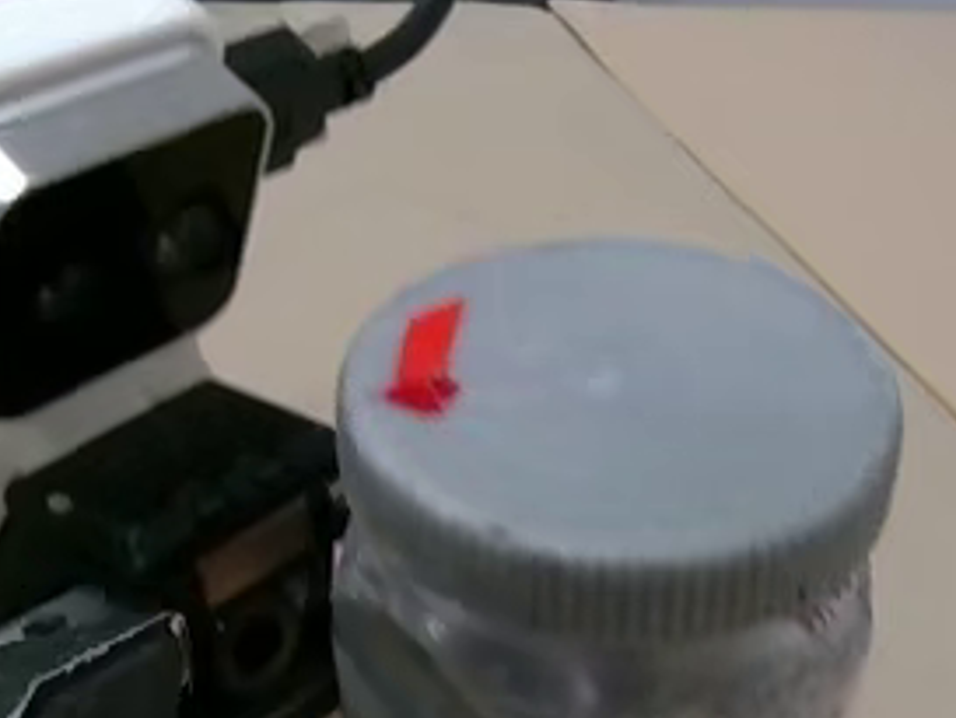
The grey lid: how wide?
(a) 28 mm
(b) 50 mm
(b) 50 mm
